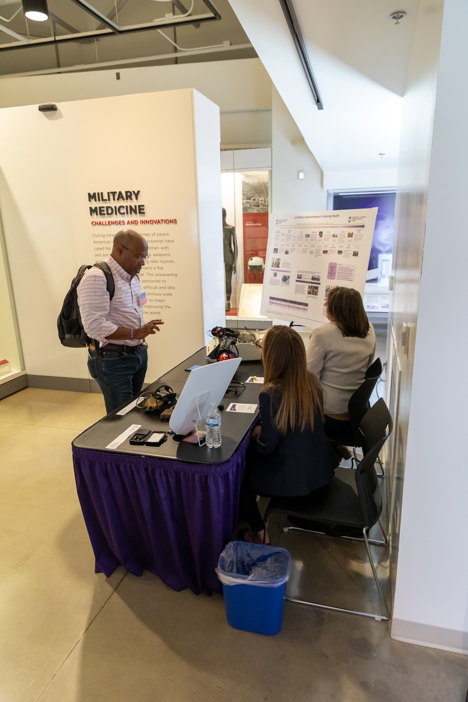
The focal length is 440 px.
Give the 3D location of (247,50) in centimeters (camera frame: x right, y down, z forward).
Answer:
(23, -492, 720)

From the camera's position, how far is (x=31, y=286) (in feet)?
16.1

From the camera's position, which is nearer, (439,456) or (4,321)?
(439,456)

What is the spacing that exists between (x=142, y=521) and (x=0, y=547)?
1.12 meters

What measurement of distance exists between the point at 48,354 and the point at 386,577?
13.9 feet

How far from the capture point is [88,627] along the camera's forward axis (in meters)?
2.05

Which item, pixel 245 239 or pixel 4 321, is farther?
pixel 245 239

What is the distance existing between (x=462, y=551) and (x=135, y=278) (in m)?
2.43

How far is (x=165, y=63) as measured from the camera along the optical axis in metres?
7.53

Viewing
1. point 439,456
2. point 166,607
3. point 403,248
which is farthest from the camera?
point 403,248

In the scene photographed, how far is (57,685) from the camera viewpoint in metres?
1.79

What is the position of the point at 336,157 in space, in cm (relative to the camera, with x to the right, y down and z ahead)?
(154, -291, 658)

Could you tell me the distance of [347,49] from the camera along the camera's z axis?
307 centimetres

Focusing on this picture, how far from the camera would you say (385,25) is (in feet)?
8.91

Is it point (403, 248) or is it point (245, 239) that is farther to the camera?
point (245, 239)

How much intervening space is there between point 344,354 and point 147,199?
2640mm

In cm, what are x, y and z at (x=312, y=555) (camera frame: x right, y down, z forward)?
(43, 113, 244)

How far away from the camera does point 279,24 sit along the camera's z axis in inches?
107

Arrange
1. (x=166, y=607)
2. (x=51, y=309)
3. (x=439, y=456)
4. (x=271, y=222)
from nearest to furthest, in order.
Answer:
(x=439, y=456) < (x=166, y=607) < (x=271, y=222) < (x=51, y=309)

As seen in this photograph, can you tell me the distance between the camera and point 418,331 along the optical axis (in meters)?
1.61

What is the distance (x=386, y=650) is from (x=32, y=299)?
4.62 meters

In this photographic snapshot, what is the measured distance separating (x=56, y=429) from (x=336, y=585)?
297 cm

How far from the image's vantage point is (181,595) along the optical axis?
2.20 meters
